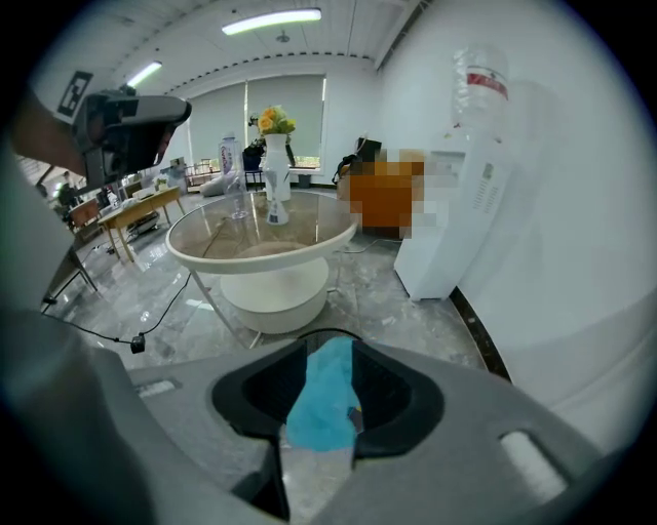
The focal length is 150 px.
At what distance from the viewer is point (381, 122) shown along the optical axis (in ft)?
7.101

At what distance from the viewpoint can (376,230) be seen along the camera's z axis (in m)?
1.465

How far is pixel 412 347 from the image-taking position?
594 mm

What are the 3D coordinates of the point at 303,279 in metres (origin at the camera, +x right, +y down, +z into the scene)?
(-0.105, 0.065, 0.600)

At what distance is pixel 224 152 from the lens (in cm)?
28.6

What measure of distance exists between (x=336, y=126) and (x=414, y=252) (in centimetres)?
342.7

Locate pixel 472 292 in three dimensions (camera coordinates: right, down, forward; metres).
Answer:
(0.770, 0.162, 0.653)

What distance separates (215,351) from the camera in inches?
20.23

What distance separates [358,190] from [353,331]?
0.983 m

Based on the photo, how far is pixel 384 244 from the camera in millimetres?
1329

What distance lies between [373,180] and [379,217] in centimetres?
30.6

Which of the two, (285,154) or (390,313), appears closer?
(285,154)

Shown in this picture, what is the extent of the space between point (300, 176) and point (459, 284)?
363.6 cm

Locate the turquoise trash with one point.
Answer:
(326, 395)

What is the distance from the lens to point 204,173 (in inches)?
122.53

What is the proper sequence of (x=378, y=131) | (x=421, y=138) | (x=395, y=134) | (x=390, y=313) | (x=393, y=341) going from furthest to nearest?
(x=378, y=131), (x=395, y=134), (x=421, y=138), (x=390, y=313), (x=393, y=341)

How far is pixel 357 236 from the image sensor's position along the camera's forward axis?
4.668 feet

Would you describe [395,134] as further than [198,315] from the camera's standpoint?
Yes
